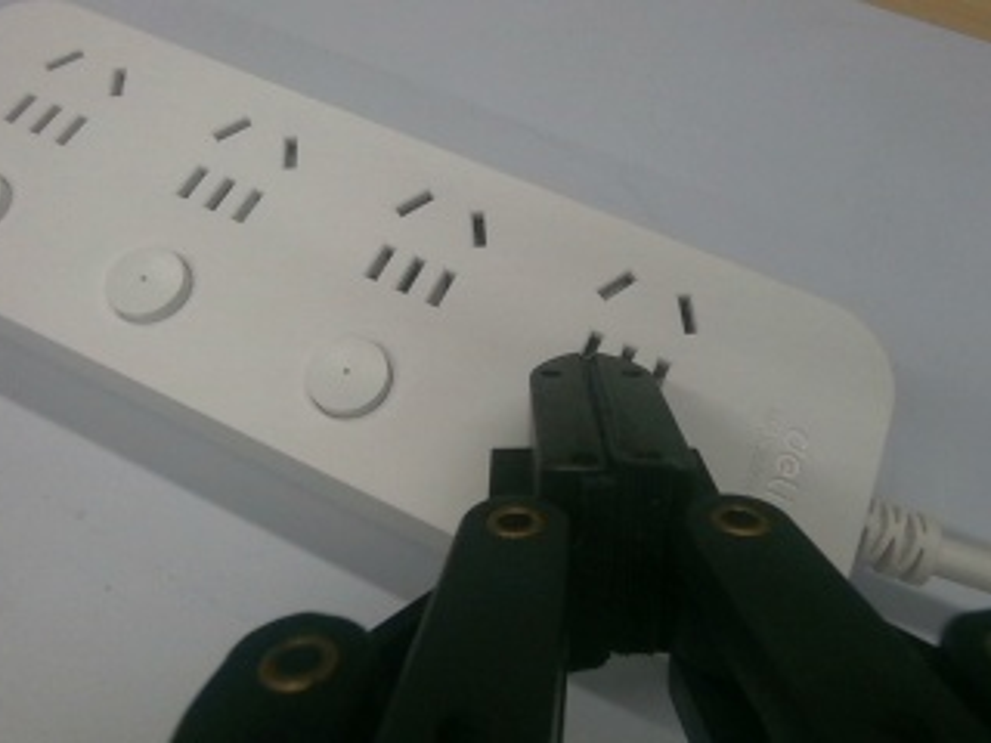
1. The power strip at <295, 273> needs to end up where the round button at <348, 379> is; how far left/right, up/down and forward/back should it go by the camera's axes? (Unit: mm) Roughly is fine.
12 mm right, then 19 mm down, then 8 mm back
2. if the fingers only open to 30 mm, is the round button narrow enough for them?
yes
